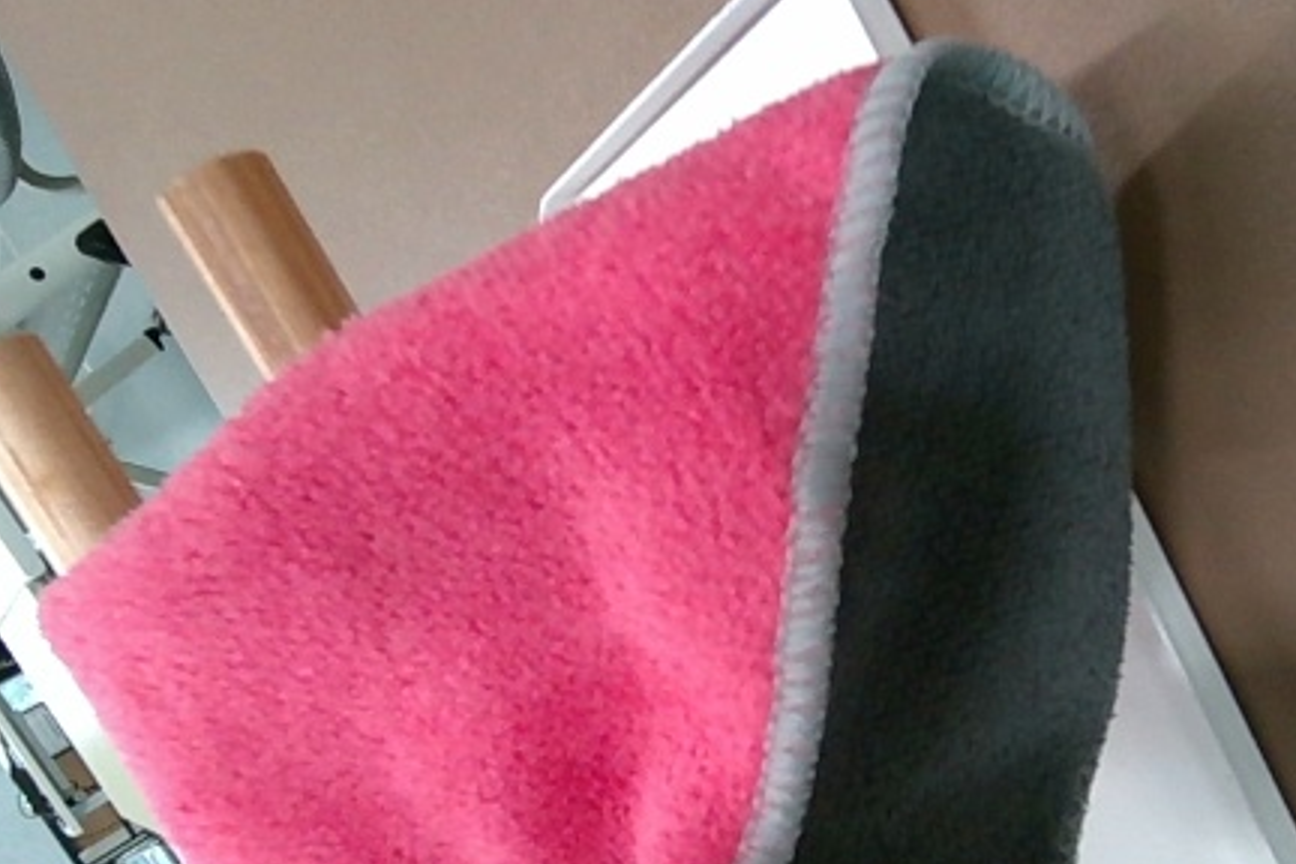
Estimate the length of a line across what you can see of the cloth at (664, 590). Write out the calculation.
Actual span ≈ 13.7 cm
Opposite edges: (85, 560), (1127, 615)
Apparent span = √((1127 - 85)² + (615 - 560)²) = 1043 px
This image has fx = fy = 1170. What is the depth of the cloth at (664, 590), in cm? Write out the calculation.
Depth = focal length × actual span / apparent span = 1170 × 13.7 / 1043 = 15.4 cm
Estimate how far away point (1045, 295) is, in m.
0.15
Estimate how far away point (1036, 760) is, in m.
0.15
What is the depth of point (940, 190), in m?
0.14
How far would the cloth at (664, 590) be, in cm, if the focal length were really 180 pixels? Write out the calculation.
Depth = focal length × actual span / apparent span = 180 × 13.7 / 1043 = 2.4 cm
